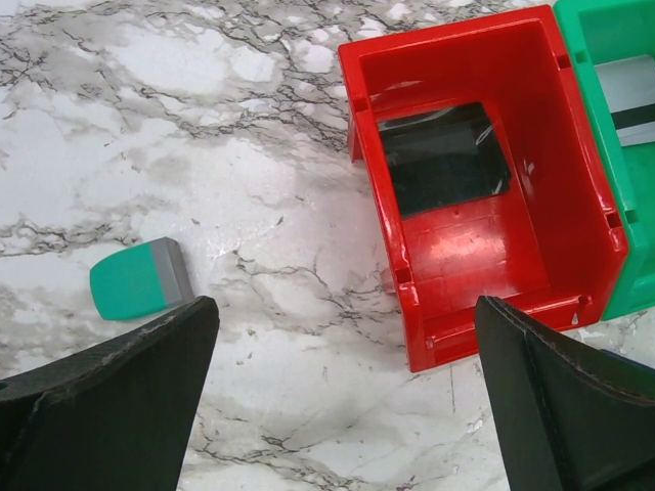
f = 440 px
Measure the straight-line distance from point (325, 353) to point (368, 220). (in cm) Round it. 9
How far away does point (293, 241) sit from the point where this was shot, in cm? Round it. 30
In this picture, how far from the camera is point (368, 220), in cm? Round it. 30
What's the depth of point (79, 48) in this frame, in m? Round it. 0.32
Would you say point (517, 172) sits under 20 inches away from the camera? yes
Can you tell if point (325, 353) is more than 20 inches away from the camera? no
